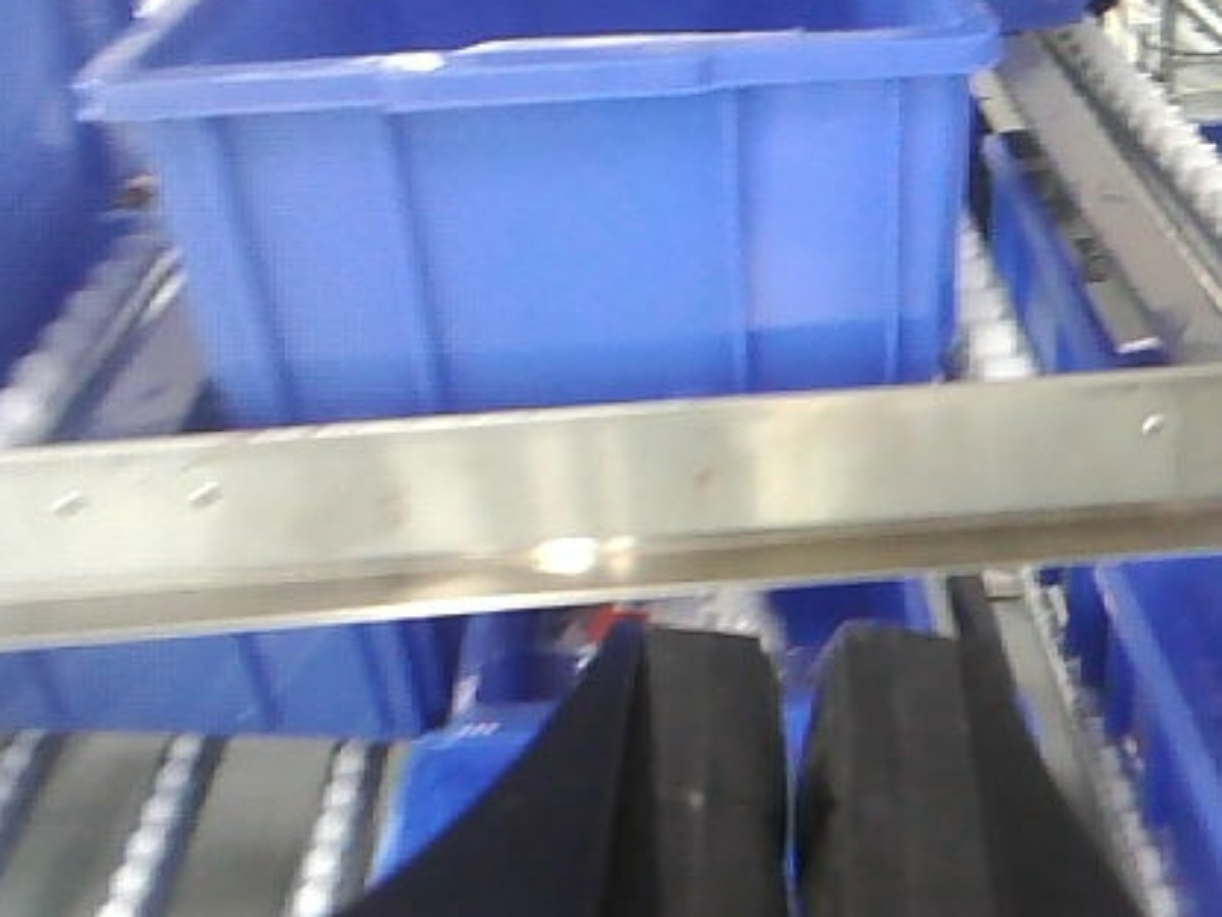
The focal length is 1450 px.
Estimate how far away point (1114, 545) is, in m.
0.66
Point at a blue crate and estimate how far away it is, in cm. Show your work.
Position in the image: (515, 124)
Edges: (149, 149), (964, 98)
Apparent span = √((964 − 149)² + (149 − 98)²) = 817 px
Real span ≈ 33.1 cm
Distance = focal length × real span / apparent span = 1450 × 33.1 / 817 = 58.7 cm
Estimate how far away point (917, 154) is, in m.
0.61
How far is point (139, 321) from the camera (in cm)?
82.5
